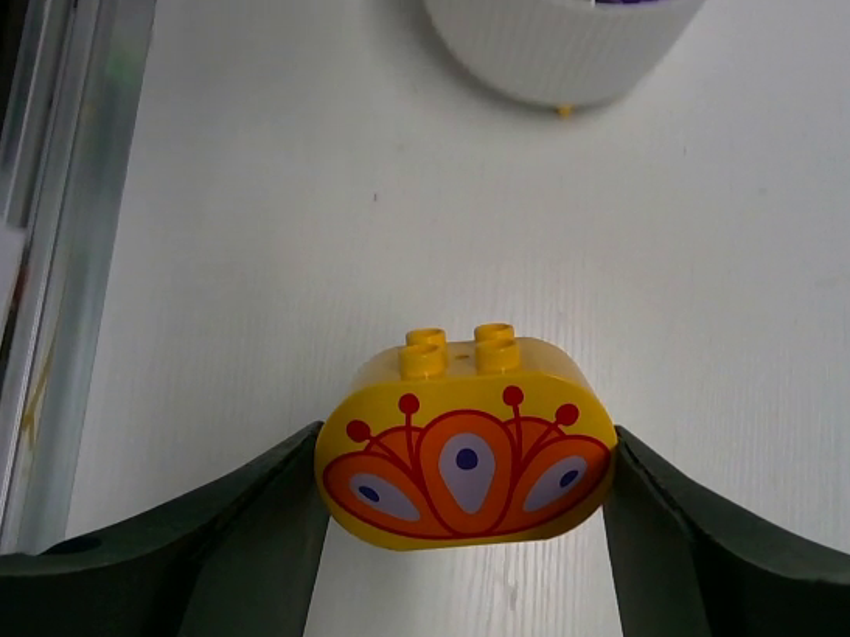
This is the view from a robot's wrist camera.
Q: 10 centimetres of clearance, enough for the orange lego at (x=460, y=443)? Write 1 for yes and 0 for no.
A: 1
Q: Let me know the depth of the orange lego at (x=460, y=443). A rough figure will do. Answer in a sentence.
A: Looking through the camera, the orange lego at (x=460, y=443) is about 12 centimetres away.
